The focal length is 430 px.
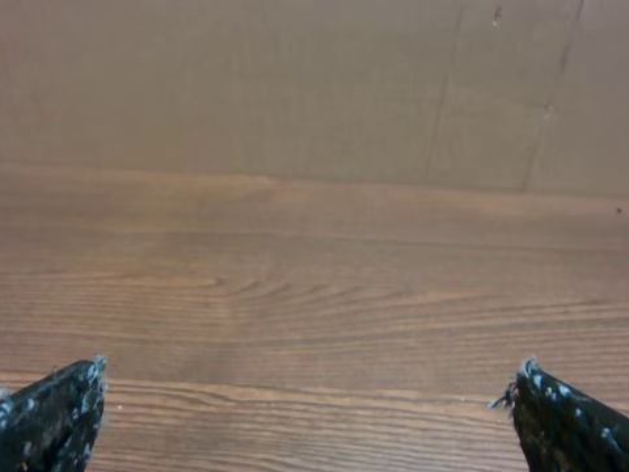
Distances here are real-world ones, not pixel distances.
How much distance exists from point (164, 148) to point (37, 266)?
10.32 inches

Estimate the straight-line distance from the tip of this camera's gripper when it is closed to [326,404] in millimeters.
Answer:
211

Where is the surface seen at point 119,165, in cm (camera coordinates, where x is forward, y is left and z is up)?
(62.4, 28.6, 10.3)

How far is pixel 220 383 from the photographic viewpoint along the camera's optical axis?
0.985ft

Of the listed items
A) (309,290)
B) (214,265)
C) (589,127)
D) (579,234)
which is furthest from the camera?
(589,127)

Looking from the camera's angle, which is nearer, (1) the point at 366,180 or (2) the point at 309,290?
(2) the point at 309,290

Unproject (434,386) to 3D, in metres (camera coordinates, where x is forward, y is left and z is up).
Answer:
(0.308, -0.087, -0.109)

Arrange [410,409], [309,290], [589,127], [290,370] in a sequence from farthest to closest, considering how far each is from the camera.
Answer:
[589,127] > [309,290] > [290,370] > [410,409]

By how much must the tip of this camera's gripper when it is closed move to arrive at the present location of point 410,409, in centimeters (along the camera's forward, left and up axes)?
(19.4, -6.7, -8.4)

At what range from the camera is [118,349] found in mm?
322

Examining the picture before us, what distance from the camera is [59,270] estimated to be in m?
0.402

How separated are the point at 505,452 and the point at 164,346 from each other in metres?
0.248

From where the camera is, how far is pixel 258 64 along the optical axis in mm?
553

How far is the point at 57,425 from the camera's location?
7.9 centimetres

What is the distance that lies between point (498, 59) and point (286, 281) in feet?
1.313

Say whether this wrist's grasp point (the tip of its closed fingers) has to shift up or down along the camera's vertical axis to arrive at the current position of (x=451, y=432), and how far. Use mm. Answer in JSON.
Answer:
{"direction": "down", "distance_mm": 94}

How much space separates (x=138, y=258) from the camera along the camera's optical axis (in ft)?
1.398

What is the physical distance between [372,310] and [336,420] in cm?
11.9

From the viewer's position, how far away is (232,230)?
19.11 inches

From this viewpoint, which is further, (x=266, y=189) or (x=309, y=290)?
(x=266, y=189)

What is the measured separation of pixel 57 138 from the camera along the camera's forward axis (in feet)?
1.988

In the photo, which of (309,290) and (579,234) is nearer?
(309,290)

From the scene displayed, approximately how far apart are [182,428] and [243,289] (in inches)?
5.73

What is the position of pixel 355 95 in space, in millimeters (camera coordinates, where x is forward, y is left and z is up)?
(568, -55, 188)

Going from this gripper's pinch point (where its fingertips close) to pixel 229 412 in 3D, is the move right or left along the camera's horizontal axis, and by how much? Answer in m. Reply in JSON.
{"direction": "left", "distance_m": 0.055}

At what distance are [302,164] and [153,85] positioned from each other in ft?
0.739

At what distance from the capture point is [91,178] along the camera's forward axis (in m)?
0.587
